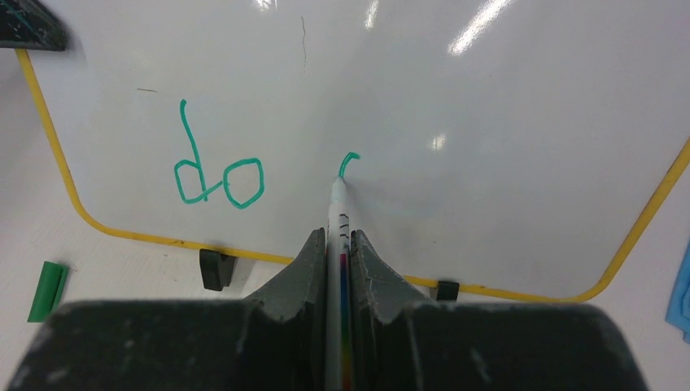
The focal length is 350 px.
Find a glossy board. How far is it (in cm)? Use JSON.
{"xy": [504, 103], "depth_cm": 16.8}
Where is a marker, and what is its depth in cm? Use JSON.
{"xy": [338, 344], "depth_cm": 9.9}
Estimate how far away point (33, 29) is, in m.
0.174
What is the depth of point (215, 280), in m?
0.236
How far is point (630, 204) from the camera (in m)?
0.185
